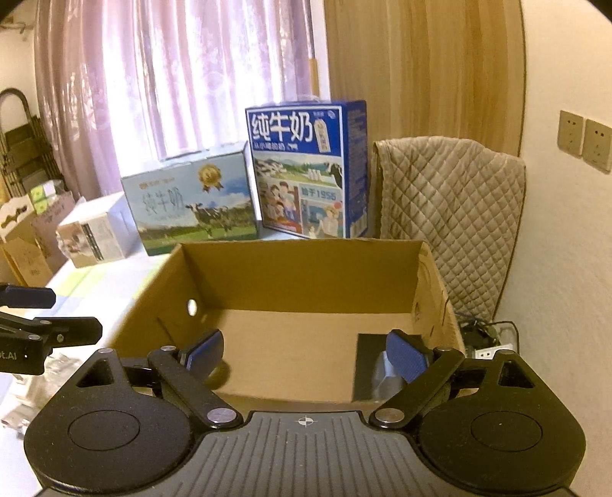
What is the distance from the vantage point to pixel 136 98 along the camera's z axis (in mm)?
1152

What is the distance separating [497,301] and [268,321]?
708 millimetres

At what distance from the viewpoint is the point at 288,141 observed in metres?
0.49

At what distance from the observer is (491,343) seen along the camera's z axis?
662 mm

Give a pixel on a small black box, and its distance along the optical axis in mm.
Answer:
[367, 366], 292 mm

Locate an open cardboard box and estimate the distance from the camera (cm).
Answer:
(306, 267), 37.6 cm

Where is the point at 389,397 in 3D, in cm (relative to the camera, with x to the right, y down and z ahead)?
(8.4, 13.1, 25.6)

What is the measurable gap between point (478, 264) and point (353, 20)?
654 millimetres

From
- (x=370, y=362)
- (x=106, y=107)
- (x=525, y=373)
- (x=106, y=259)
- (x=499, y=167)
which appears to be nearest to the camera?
(x=525, y=373)

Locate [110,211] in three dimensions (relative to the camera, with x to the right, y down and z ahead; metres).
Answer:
(-0.449, -0.125, 0.544)

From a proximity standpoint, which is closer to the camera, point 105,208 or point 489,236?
point 105,208

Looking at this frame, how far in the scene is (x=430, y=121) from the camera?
0.53 meters

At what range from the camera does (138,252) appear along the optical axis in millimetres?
619

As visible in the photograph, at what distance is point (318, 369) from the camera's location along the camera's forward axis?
0.34 meters

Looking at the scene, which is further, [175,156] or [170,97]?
[170,97]

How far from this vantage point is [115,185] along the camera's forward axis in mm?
1423

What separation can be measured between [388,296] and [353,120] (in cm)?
29.0

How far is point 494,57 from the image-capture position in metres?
0.42

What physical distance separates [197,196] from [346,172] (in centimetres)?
29.3
